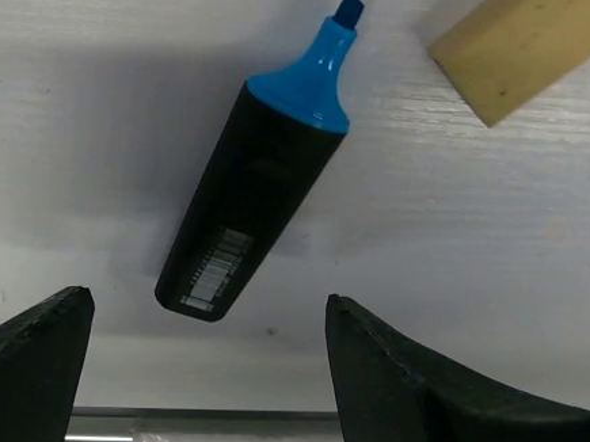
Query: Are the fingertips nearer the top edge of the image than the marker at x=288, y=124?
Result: no
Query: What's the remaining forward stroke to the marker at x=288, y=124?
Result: ~18 mm
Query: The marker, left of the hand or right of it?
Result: right
